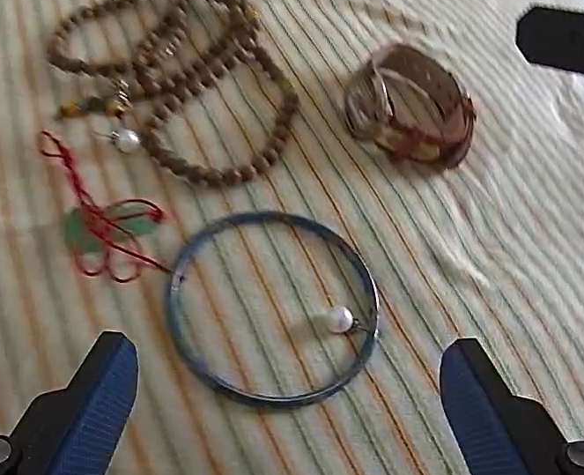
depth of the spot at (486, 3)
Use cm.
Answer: Roughly 32.0 centimetres
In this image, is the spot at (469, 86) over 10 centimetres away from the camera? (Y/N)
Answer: Y
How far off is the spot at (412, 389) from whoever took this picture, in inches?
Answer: Roughly 6.6 inches
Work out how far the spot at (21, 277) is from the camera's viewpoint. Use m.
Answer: Roughly 0.157 metres
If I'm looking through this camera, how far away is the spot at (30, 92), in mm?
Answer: Roughly 196 millimetres
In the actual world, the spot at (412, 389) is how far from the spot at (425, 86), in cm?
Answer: Roughly 14.7 centimetres
